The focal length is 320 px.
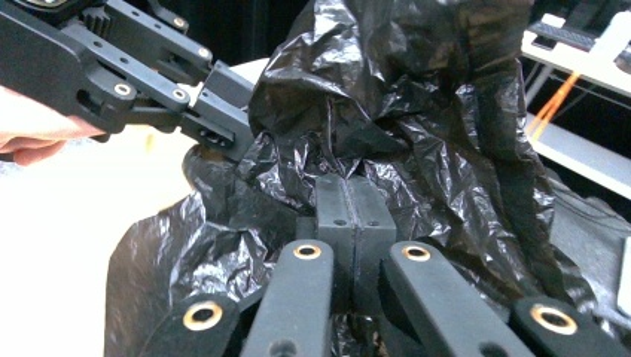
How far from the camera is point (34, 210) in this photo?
46.7 cm

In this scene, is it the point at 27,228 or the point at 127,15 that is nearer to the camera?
the point at 127,15

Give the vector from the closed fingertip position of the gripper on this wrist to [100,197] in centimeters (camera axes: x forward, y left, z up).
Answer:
(38.8, 34.3, -2.3)

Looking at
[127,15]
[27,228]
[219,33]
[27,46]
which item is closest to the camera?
[27,46]

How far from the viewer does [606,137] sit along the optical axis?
58.17 inches

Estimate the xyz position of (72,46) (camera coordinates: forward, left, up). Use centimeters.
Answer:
(11.6, 8.7, 4.7)

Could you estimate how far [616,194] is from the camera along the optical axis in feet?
5.357

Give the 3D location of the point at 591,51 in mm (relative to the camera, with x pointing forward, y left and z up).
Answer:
(1033, -889, 408)

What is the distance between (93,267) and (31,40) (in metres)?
0.394

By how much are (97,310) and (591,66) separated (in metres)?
1.389

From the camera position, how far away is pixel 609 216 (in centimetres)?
163.3

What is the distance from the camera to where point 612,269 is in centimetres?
138.2

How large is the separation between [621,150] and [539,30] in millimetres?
751

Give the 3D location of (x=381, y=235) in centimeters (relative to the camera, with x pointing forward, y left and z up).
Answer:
(8.5, -1.8, -1.5)

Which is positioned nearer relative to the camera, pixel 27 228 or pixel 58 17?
pixel 58 17

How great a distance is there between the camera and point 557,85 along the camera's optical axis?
4.705 ft

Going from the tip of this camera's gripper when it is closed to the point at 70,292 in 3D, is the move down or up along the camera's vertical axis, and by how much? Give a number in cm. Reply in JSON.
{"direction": "down", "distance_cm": 13.3}

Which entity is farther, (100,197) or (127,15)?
(100,197)

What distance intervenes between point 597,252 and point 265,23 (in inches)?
71.22

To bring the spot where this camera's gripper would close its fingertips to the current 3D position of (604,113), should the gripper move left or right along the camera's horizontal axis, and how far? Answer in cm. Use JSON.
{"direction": "right", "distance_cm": 130.4}

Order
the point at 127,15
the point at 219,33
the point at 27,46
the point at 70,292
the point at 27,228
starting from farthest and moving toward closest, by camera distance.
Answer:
the point at 219,33 > the point at 27,228 > the point at 70,292 > the point at 127,15 > the point at 27,46

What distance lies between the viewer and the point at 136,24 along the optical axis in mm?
163

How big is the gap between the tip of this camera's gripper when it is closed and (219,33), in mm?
1498

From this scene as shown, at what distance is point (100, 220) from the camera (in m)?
0.469

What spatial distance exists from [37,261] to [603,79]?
1392mm

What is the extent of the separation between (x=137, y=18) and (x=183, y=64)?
0.098 ft

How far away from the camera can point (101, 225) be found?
18.25 inches
